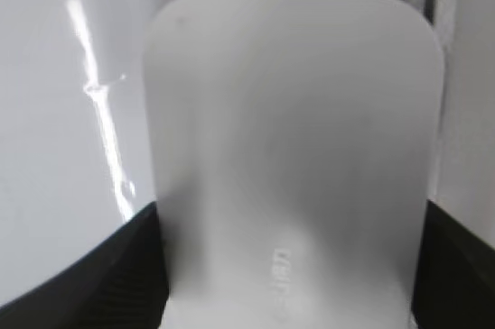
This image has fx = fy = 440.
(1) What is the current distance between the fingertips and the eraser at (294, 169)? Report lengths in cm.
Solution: 2.7 centimetres
